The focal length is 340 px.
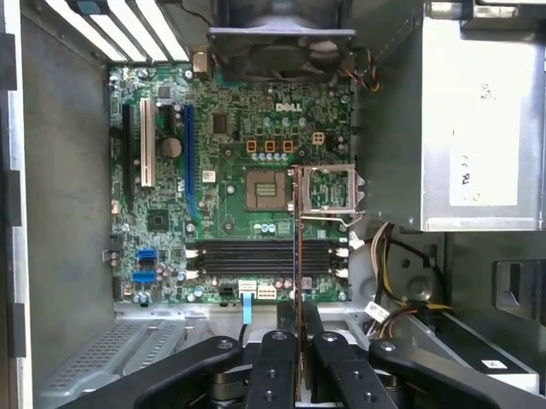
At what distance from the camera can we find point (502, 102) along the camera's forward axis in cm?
20.5

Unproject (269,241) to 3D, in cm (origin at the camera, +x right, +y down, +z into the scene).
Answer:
(-0.5, 3.4, 34.4)

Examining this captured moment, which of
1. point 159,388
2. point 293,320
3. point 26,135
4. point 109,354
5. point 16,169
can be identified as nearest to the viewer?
point 159,388

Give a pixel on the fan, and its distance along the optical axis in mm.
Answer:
(281, 52), 230 mm

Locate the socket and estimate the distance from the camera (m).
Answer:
[262, 187], 0.345 m

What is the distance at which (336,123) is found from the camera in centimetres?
34.4

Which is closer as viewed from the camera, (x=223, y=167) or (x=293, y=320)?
(x=293, y=320)

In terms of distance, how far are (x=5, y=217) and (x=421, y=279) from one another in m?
0.366

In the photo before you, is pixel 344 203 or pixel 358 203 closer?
pixel 358 203

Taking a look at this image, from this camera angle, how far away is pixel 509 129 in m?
0.206

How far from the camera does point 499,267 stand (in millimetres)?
212

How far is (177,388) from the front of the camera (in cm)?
9.0

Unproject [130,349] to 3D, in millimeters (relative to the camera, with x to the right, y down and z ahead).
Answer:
(-123, 122, 288)

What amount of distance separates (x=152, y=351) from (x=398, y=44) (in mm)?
309

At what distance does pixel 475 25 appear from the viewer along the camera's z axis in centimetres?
19.7

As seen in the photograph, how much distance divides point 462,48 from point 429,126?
51 millimetres

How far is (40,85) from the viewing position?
24.2cm

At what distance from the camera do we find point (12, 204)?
190 mm

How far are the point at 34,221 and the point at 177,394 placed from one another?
0.209 metres

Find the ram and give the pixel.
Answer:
[297, 239]
